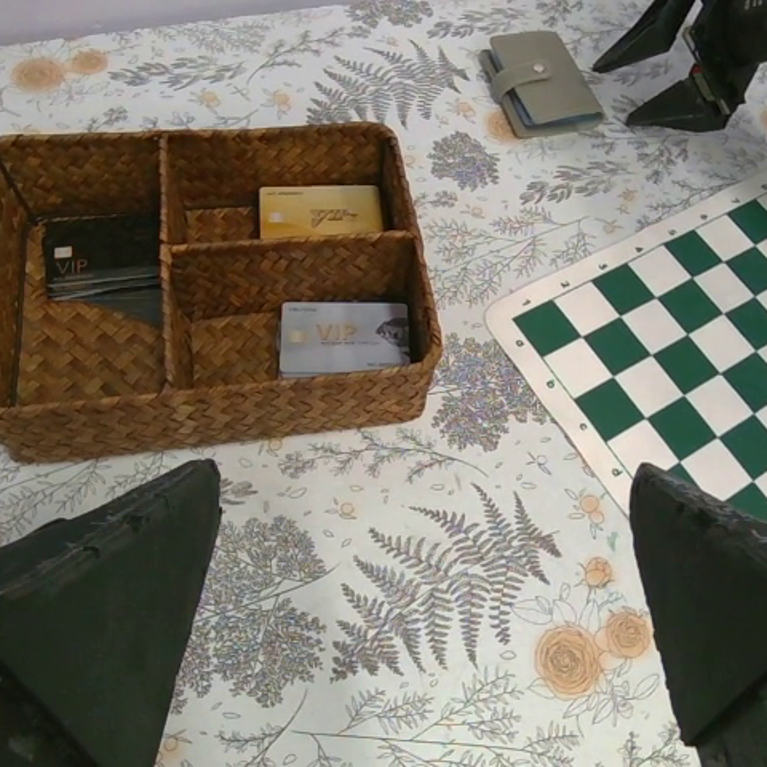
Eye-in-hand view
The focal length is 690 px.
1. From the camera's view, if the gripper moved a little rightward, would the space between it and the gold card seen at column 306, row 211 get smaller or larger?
larger
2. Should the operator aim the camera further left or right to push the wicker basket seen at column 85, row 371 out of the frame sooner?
right
